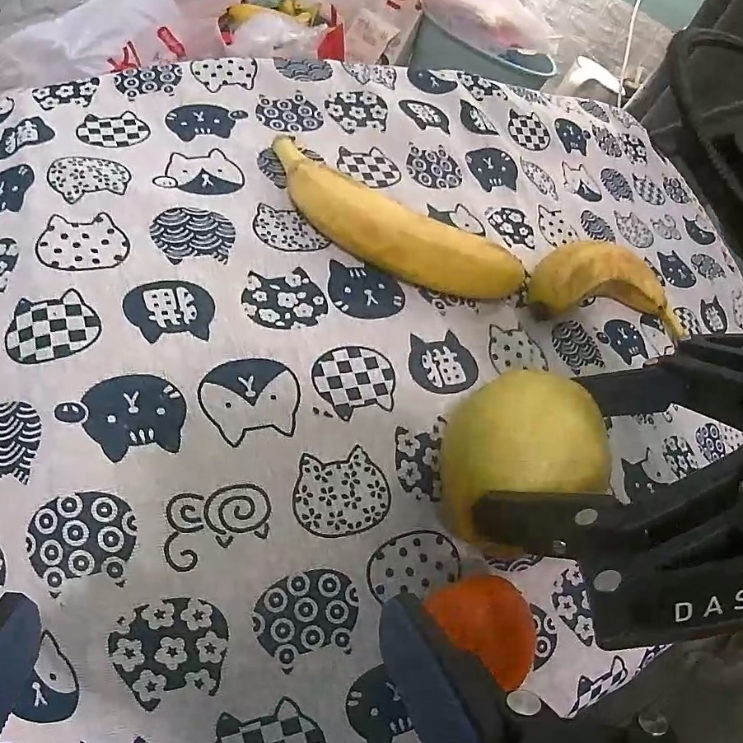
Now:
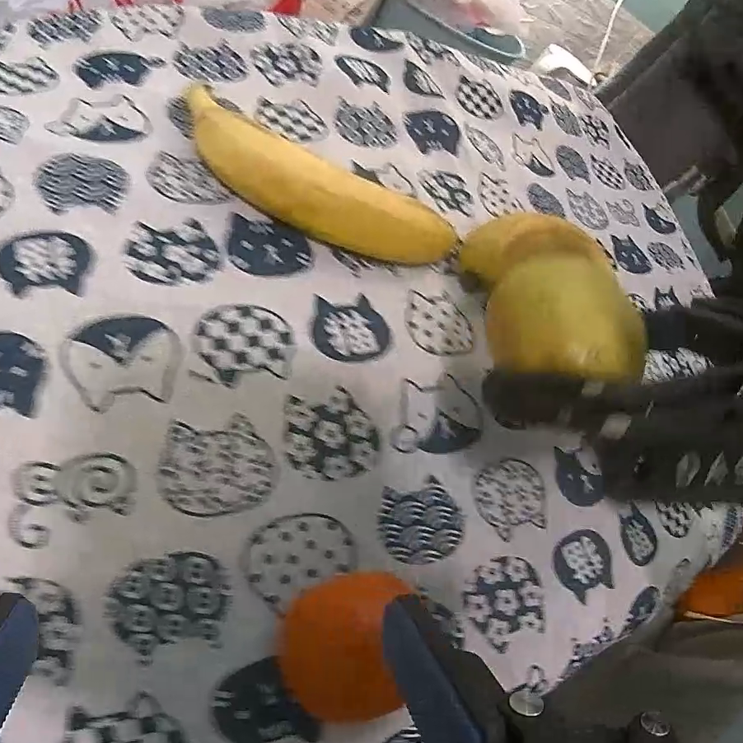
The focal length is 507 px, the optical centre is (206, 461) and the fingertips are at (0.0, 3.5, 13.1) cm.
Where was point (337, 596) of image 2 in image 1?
[458, 599]
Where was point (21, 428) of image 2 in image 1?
[166, 463]
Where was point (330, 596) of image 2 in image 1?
[452, 599]
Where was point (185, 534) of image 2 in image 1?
[318, 553]
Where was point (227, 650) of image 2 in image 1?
[358, 655]
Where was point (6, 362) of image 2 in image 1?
[145, 401]
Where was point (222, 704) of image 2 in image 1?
[354, 704]
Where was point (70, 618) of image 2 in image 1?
[219, 633]
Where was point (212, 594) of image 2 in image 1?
[343, 605]
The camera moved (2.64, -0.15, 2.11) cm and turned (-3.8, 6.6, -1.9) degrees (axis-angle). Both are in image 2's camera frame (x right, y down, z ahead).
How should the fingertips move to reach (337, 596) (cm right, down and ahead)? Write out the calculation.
In image 1: (458, 599)
Lens distortion: too large to triangulate
Estimated depth ≈ 13.7 cm
Right of the camera ≈ 3.7 cm
Down from the camera ≈ 3.8 cm
From the fingertips = (right, down, depth) - fingertips = (3.7, 3.8, 13.7) - (0.0, 3.5, 13.1) = (3.7, 0.3, 0.6) cm
If I closed now, would that point be between the fingertips? maybe
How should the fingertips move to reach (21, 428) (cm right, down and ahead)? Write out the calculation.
In image 1: (166, 463)
Lens distortion: too large to triangulate
Estimated depth ≈ 16.2 cm
Right of the camera ≈ -6.2 cm
Down from the camera ≈ -1.1 cm
From the fingertips = (right, down, depth) - fingertips = (-6.2, -1.1, 16.2) - (0.0, 3.5, 13.1) = (-6.2, -4.6, 3.1) cm
If I closed now, would that point be between the fingertips? no
